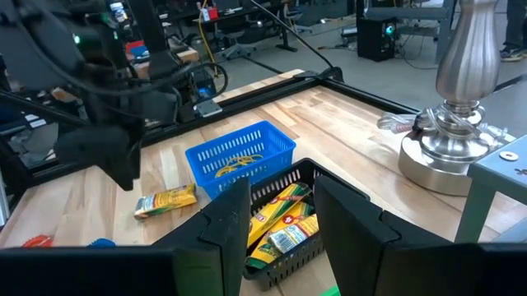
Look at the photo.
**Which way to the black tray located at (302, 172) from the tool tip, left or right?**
right

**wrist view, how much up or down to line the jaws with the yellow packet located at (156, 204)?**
down by 6.6 inches

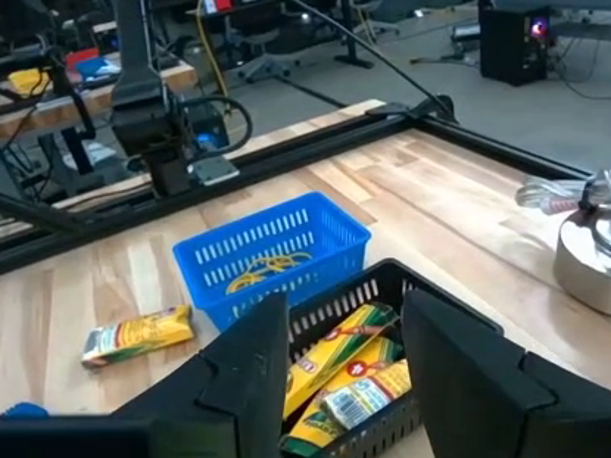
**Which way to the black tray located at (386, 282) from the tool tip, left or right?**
right

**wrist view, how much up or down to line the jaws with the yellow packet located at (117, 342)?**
down by 6.6 inches

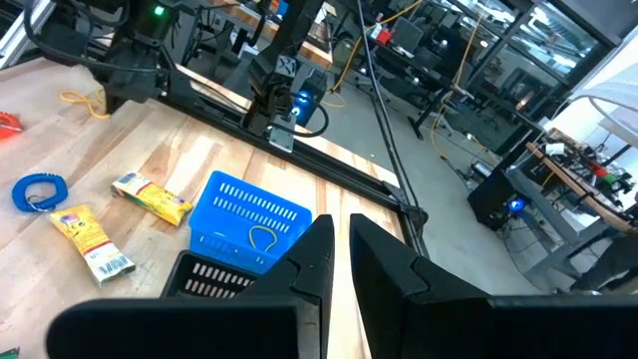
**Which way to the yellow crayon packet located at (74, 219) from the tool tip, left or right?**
left

